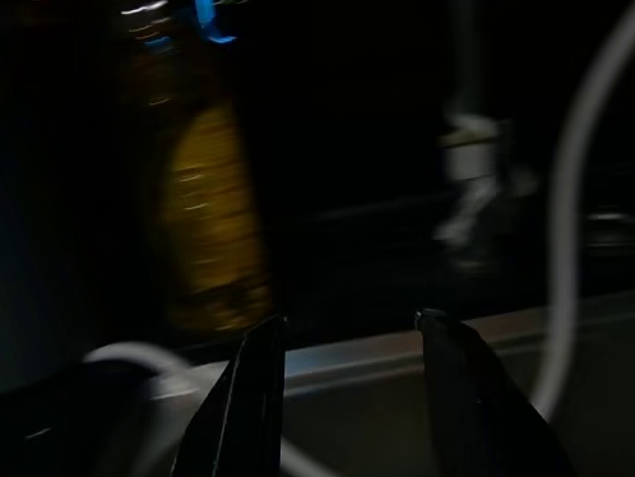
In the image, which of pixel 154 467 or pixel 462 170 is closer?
pixel 154 467

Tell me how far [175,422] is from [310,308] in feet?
0.405

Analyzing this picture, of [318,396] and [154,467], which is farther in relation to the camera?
[318,396]

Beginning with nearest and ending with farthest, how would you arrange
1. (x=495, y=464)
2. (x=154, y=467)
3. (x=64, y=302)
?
1. (x=495, y=464)
2. (x=154, y=467)
3. (x=64, y=302)

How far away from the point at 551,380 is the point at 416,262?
0.423ft

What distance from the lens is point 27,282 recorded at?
1.051ft

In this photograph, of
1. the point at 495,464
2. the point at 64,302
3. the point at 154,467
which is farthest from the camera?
the point at 64,302

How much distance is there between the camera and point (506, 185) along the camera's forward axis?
32.1 cm

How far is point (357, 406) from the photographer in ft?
1.124

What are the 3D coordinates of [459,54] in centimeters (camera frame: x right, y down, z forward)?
(9.2, -12.0, 33.9)

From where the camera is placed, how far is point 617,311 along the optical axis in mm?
345

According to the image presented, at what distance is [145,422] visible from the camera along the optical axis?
323 millimetres

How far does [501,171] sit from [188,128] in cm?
20.5

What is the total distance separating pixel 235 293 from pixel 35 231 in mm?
138

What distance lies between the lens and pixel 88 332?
0.355 m

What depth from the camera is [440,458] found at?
88 mm

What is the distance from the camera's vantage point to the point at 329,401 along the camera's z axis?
342 millimetres

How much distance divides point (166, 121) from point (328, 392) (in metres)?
0.211

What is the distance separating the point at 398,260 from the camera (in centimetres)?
41.4

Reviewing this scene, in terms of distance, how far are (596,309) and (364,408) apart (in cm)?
17.0

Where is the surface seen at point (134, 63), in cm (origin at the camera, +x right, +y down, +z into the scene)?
(-11.5, -11.0, 32.3)

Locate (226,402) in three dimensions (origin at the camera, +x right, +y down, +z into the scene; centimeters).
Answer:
(-1.4, 2.4, 7.6)
